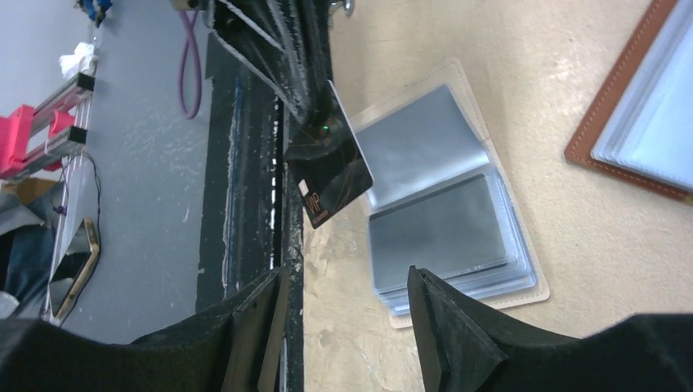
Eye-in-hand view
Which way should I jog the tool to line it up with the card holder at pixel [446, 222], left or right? Confirmed: right.
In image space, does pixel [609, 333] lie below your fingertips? Yes.
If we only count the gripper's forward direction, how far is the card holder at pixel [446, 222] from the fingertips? 6.7 cm from the fingertips.
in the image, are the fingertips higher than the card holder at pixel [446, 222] No.
